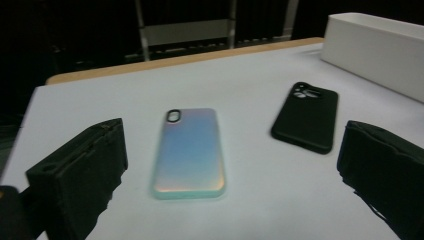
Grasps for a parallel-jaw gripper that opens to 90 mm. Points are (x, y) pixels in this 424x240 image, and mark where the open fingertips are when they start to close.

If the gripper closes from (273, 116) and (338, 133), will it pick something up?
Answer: Yes

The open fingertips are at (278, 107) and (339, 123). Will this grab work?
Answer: Yes

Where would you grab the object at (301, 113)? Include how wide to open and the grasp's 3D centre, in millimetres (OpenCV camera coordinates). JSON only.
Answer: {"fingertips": [[278, 105], [340, 122]], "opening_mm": 90, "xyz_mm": [146, -11, 330]}

